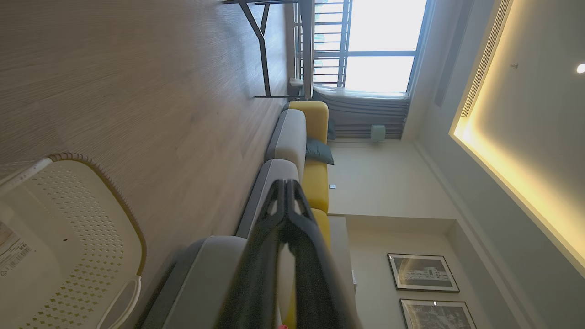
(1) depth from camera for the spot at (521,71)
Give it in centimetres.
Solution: About 172.6 centimetres
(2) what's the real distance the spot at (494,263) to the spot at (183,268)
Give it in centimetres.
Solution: About 242.9 centimetres
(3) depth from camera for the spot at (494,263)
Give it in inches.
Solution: About 72.0 inches
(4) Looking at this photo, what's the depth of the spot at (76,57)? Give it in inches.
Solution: About 17.9 inches
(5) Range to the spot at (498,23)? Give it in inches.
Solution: About 73.8 inches
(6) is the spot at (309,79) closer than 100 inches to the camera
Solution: Yes
